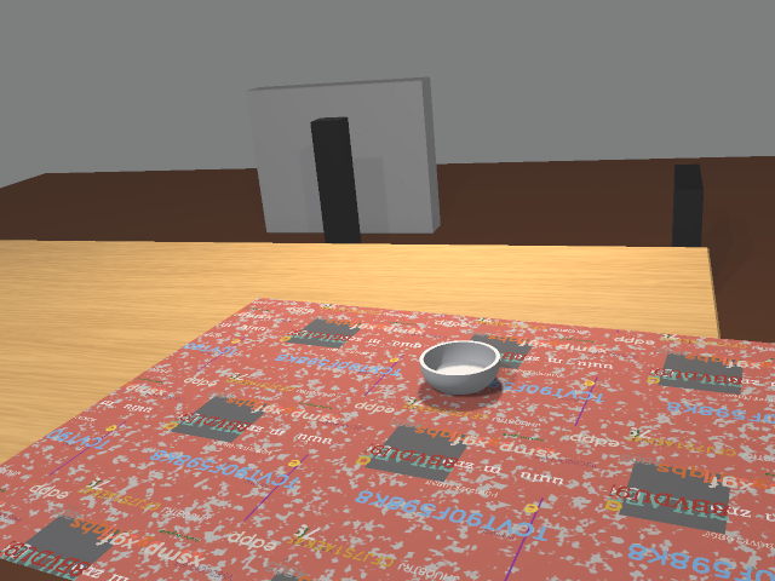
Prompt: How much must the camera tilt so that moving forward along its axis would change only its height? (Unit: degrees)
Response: 70°

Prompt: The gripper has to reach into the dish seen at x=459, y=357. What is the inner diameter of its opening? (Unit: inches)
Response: 2 in

